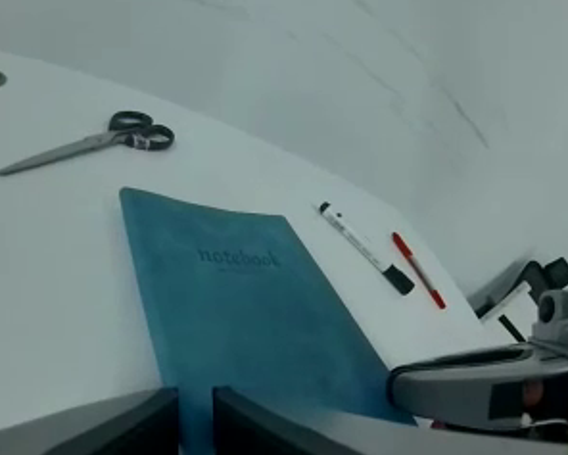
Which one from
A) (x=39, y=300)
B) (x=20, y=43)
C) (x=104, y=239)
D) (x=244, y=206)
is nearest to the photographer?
(x=39, y=300)

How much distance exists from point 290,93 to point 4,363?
677mm

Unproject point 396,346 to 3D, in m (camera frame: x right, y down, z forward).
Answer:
(0.107, 0.106, 0.262)

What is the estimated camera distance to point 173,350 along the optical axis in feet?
0.40

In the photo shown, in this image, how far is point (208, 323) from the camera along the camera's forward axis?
139mm

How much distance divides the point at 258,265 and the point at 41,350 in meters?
0.13

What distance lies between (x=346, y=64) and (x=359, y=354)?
643mm

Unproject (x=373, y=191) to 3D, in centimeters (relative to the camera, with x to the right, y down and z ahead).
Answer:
(27.5, -11.1, 91.9)

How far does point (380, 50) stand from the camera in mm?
640

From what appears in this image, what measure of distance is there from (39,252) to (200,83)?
0.54 meters

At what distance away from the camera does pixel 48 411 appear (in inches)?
2.79

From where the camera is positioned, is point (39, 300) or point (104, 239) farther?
point (104, 239)

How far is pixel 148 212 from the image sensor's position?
16.6 cm

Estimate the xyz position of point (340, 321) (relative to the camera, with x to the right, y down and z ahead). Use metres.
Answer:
(0.039, 0.062, 0.194)

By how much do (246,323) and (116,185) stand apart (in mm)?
134

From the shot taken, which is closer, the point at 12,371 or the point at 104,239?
the point at 12,371

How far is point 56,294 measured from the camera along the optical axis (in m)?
0.10

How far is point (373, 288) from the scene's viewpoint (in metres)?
0.31

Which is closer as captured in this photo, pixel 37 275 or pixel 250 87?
pixel 37 275

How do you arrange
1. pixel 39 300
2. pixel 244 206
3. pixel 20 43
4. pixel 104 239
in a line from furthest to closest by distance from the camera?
pixel 20 43 > pixel 244 206 > pixel 104 239 > pixel 39 300

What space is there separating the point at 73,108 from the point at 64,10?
358 millimetres

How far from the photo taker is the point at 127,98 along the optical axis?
30.4cm

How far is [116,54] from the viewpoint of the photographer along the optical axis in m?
0.45
